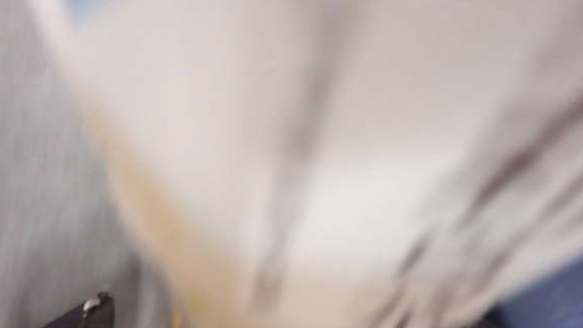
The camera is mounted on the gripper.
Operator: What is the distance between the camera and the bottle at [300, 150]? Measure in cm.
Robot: 4.7
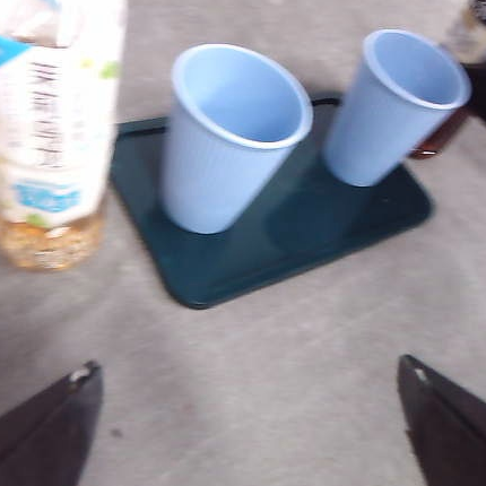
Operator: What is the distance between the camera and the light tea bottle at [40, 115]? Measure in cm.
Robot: 21.3
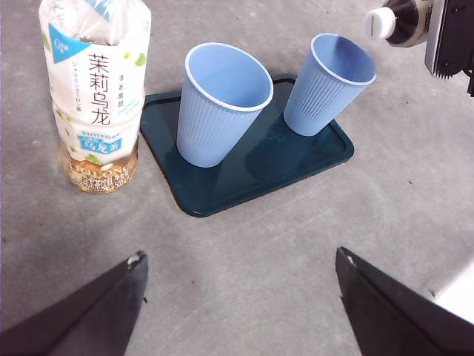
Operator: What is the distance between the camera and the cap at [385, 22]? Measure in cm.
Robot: 33.1
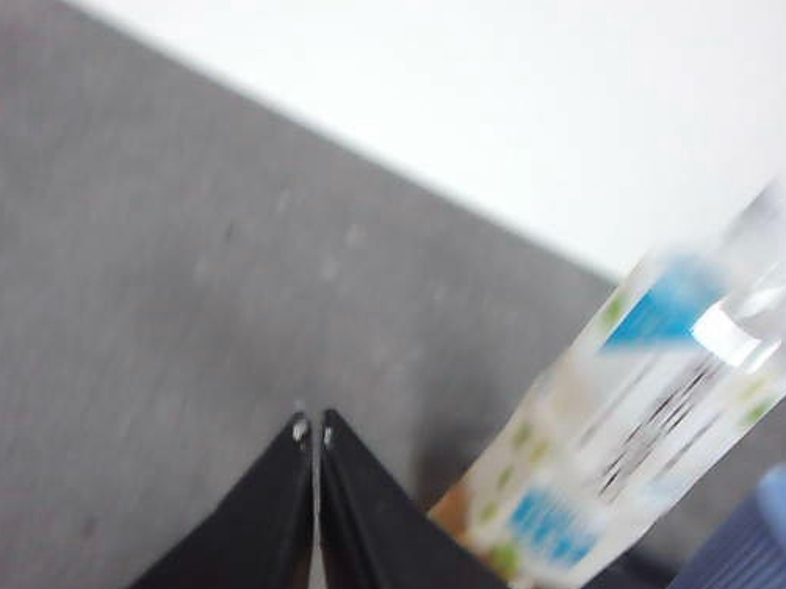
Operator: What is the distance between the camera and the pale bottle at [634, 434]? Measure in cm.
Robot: 24.1
